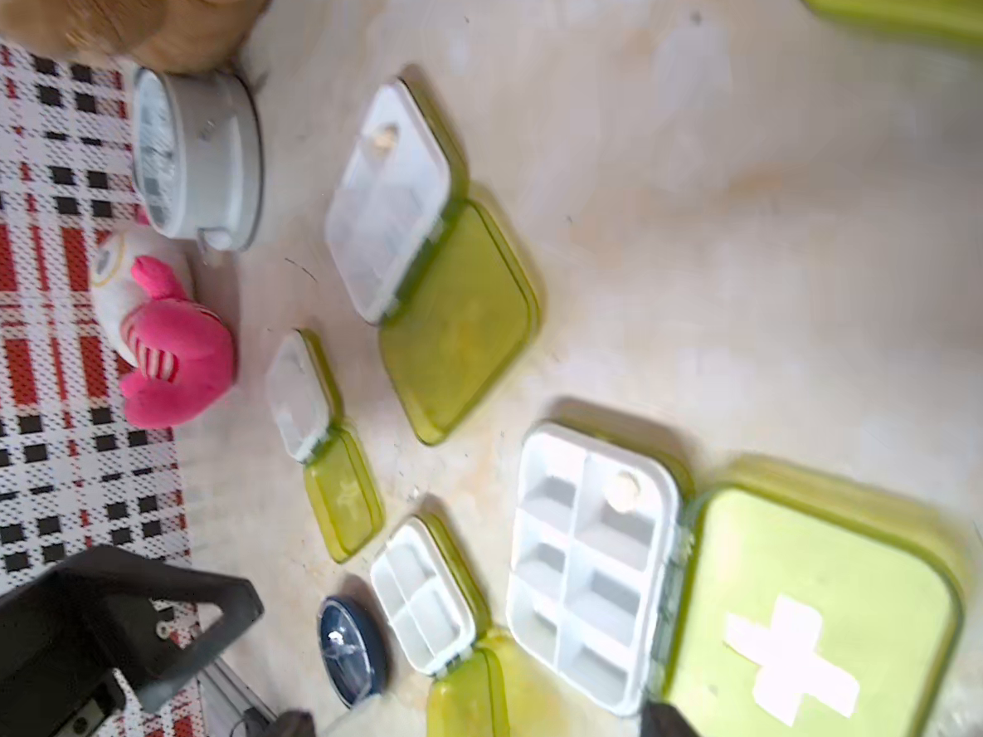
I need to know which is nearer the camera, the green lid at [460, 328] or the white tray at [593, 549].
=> The white tray is closer to the camera.
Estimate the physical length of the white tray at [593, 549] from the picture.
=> 3.6 inches or so.
